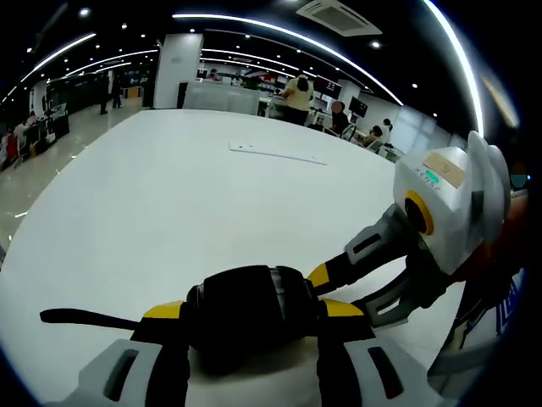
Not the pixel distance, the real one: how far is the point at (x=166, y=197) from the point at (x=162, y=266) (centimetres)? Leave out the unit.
11.7
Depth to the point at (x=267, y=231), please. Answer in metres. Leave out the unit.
0.238
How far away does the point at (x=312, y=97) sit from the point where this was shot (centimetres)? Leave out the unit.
252.9
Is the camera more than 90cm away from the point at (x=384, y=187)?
Nope.
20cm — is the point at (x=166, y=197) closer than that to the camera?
Nope.
